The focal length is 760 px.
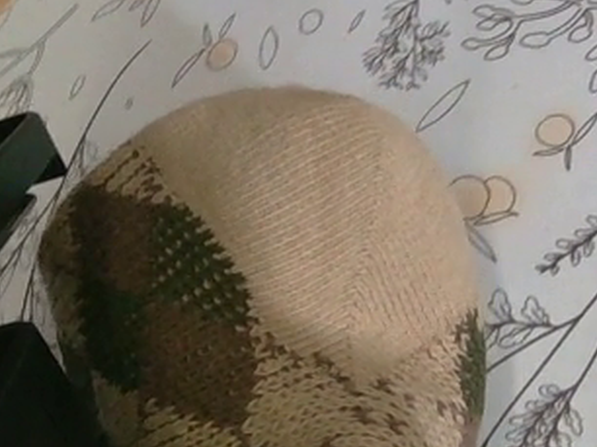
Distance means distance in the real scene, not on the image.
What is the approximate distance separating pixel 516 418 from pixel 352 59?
0.278 ft

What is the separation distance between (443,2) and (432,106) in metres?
0.026

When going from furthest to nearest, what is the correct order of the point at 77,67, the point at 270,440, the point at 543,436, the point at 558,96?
the point at 77,67, the point at 558,96, the point at 543,436, the point at 270,440

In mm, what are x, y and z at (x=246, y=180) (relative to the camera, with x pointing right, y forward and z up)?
(-6, 93, 5)

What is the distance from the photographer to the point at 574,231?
0.421 feet

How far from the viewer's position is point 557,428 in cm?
11.5

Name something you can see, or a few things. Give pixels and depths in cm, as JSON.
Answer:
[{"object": "brown-tan argyle sock", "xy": [272, 299], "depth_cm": 9.0}]

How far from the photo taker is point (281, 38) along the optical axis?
0.177 m

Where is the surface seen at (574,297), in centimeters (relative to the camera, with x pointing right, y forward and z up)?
(4.6, 12.3, -1.2)

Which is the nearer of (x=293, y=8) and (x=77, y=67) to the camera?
(x=293, y=8)

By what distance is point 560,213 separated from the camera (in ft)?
0.429

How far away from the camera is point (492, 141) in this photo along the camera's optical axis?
14.3cm

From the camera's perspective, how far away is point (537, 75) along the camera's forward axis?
145 mm

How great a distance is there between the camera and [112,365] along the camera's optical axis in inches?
3.90

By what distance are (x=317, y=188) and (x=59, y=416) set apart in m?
0.042

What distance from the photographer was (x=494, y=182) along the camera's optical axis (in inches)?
5.46

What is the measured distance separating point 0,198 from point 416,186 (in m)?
0.051

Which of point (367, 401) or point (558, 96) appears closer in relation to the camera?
point (367, 401)
